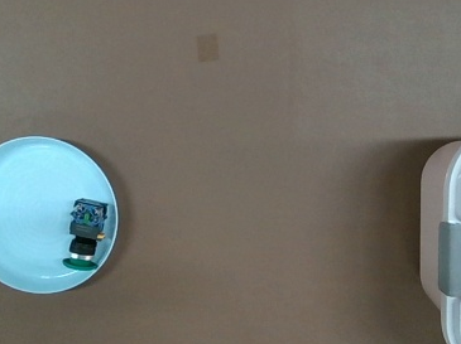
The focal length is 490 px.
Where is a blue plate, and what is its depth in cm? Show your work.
Location: (23, 187)
Endpoints: (39, 136), (39, 292)
Size in pixels = 292 − 136 = 156 px
Physical size ≈ 18.5 cm
Distance = focal length × physical size / size in pixels = 490 × 18.5 / 156 = 58.1 cm
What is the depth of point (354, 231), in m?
0.573
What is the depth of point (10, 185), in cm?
57.9
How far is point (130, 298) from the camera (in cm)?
59.1
